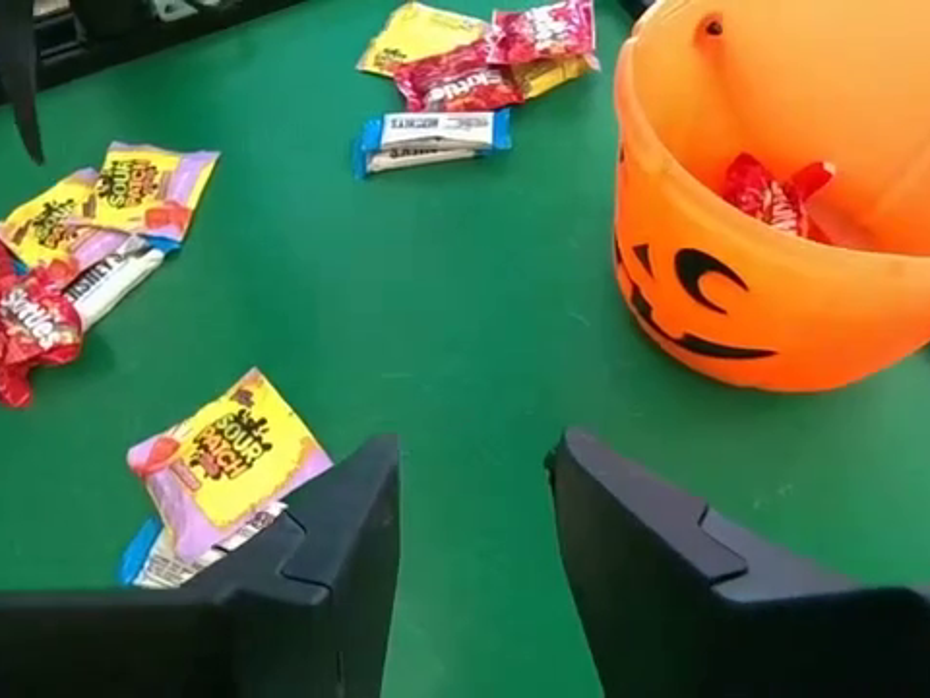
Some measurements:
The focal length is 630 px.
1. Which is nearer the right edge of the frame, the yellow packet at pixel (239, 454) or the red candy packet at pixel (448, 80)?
The red candy packet
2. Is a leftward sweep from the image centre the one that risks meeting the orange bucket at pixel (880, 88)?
No
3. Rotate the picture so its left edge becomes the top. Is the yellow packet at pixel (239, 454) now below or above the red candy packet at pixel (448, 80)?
Above
